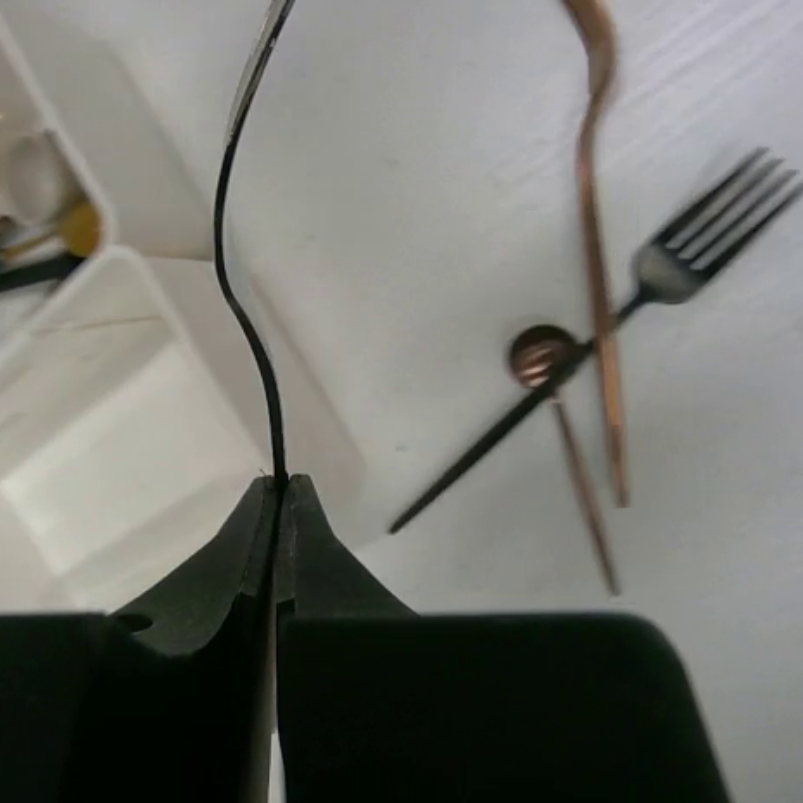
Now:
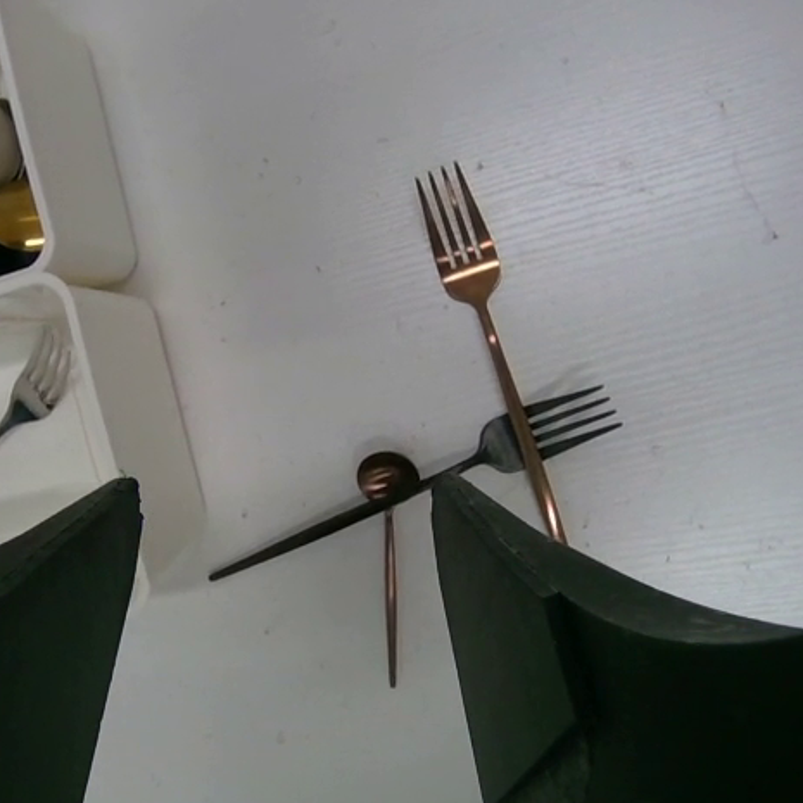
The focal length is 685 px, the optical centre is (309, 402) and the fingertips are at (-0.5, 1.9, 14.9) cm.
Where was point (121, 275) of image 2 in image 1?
[202, 244]
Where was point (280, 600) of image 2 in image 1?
[466, 529]
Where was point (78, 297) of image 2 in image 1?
[155, 265]
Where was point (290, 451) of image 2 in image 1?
[428, 367]
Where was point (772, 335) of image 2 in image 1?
out of view
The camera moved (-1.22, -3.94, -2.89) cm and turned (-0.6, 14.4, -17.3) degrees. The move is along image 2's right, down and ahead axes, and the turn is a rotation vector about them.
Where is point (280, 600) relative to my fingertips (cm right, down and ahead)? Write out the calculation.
Match in image 1: (466, 529)
Lens distortion: small
With the camera's turn undone = (466, 529) rotated by (0.6, -14.4, 17.3) degrees = (251, 534)
Disparity in y = 534 - 600 = -66 px
Pixels from centre = 534 - 402 = 132 px
Depth = (focal length × move down - pixels from centre × move ahead) / disparity = (685 × (-3.94) - 132 × (-2.89)) / (-66) = (-2698.9 - (-381.48)) / (-66) = -2317.42 / (-66) = 35.1 cm
Right of the camera = (x - centre x) × depth / focal length = (280 - 309) × 35.1 / 685 = -1.5 cm
Down from the camera = (y - centre y) × depth / focal length = (600 - 402) × 35.1 / 685 = 10.1 cm
From the fingertips = (right, down, depth) - fingertips = (-1.5, 10.1, 35.1) - (-0.5, 1.9, 14.9) = (-1.0, 8.2, 20.2) cm
If I closed now, would that point be between the fingertips? no
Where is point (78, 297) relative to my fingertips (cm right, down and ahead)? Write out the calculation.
Match in image 1: (155, 265)
Lens distortion: small
With the camera's turn undone = (155, 265) rotated by (0.6, -14.4, 17.3) degrees = (17, 175)
Disparity in y = 175 - 297 = -122 px
Pixels from centre = 175 - 402 = -227 px
Depth = (focal length × move down - pixels from centre × move ahead) / disparity = (685 × (-3.94) - (-227) × (-2.89)) / (-122) = (-2698.9 - 656.03) / (-122) = -3354.93 / (-122) = 27.5 cm
Right of the camera = (x - centre x) × depth / focal length = (78 - 309) × 27.5 / 685 = -9.3 cm
Down from the camera = (y - centre y) × depth / focal length = (297 - 402) × 27.5 / 685 = -4.2 cm
From the fingertips = (right, down, depth) - fingertips = (-9.3, -4.2, 27.5) - (-0.5, 1.9, 14.9) = (-8.8, -6.1, 12.6) cm
If I closed now, would that point be between the fingertips? no
